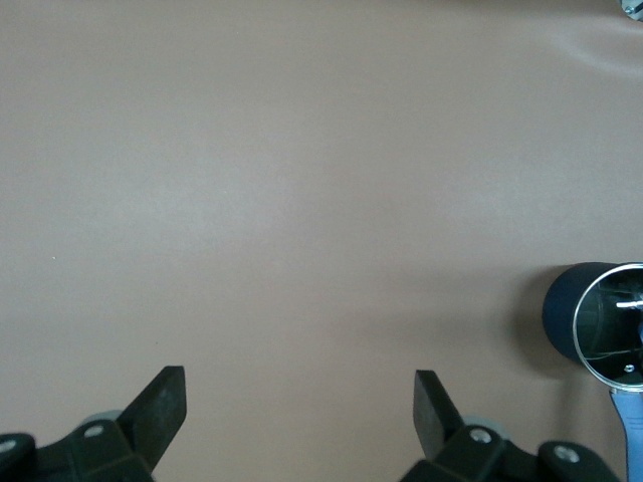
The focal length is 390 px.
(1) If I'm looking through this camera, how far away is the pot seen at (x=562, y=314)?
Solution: Somewhere near 541 mm.
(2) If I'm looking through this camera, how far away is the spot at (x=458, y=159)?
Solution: Somewhere near 597 mm.
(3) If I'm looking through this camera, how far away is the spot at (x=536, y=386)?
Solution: Somewhere near 603 mm.
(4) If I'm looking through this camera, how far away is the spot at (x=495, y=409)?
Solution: Somewhere near 603 mm.
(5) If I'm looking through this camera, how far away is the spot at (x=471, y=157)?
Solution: Somewhere near 597 mm.
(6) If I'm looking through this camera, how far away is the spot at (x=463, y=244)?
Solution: Somewhere near 600 mm.
